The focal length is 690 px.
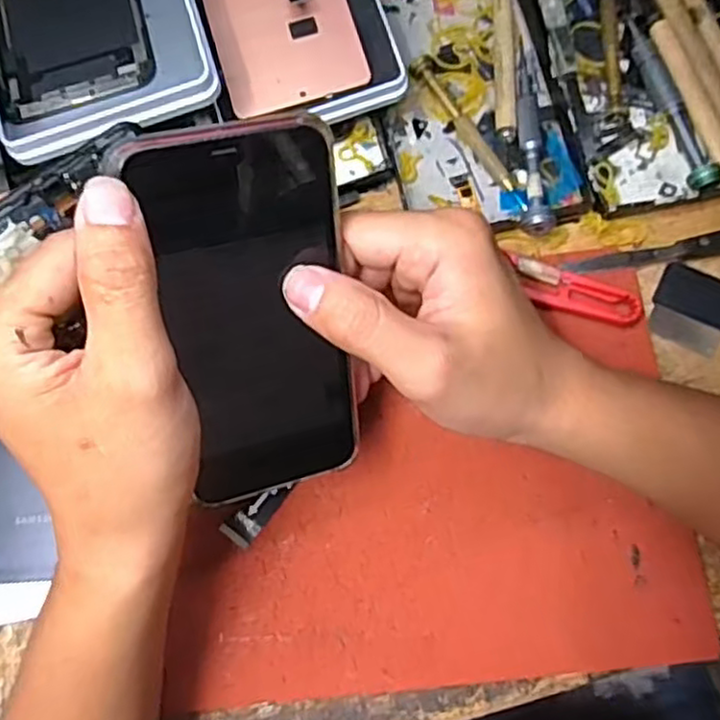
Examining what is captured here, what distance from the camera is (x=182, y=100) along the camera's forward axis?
30.6cm

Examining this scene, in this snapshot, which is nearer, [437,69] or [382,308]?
[382,308]

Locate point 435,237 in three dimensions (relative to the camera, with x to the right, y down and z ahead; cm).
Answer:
(2.7, -4.5, 25.2)

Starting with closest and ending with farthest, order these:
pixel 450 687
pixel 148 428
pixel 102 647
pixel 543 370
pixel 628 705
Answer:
pixel 148 428 → pixel 102 647 → pixel 543 370 → pixel 450 687 → pixel 628 705

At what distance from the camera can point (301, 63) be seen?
35.1cm

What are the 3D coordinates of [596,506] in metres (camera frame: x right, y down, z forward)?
(0.114, 0.071, 0.334)

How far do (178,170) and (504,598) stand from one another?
31.5cm

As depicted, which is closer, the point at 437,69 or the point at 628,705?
the point at 437,69

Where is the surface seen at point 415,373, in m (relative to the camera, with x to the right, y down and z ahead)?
(0.019, 0.005, 0.242)

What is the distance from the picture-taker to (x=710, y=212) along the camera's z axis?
1.219ft

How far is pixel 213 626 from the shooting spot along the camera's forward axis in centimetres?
32.7

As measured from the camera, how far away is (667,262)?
0.36 meters

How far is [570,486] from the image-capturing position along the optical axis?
33.6 centimetres

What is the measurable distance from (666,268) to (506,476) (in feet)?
0.46

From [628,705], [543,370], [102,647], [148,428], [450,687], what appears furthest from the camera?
[628,705]

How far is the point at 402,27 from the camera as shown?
1.327 feet

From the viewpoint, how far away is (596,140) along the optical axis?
0.38 m

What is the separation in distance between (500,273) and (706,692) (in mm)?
388

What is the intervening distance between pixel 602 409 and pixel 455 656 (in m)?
0.14

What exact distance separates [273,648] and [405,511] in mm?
89

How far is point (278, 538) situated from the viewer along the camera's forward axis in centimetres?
33.6

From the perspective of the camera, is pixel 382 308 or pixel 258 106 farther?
pixel 258 106

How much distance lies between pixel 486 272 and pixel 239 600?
195 mm
